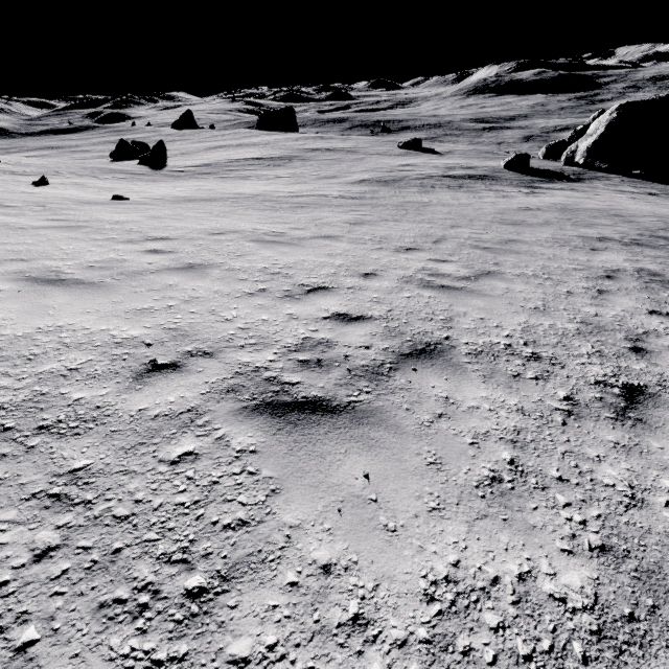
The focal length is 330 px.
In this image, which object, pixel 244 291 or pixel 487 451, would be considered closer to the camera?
pixel 487 451

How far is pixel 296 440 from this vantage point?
98.4 inches

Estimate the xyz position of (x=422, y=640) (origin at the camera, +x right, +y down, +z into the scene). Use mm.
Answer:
(409, 1416, 1549)

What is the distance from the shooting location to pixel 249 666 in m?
1.40

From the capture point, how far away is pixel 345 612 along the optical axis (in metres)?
1.61

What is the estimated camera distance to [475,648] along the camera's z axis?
1.55m

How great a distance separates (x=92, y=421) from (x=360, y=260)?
18.6 feet

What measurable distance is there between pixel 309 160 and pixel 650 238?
28545mm

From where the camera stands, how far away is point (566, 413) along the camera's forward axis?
126 inches

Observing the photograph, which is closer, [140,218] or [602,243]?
[140,218]

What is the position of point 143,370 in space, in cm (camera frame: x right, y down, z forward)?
(-172, 32, 301)

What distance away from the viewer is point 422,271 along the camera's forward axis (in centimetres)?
685

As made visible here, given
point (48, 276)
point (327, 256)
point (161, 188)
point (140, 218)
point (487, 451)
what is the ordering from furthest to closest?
point (161, 188), point (140, 218), point (327, 256), point (48, 276), point (487, 451)

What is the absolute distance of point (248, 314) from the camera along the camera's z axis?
171 inches

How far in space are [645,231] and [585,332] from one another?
37.1 feet

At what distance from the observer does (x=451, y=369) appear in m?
3.67

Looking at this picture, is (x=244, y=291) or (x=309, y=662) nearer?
(x=309, y=662)

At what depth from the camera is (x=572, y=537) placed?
6.89 ft

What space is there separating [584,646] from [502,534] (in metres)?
0.55

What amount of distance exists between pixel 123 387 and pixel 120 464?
2.74 ft

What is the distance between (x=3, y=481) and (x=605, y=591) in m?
3.47

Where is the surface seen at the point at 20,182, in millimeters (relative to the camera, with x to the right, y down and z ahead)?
(-15553, -7531, 16562)

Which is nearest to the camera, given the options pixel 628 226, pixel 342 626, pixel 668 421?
pixel 342 626
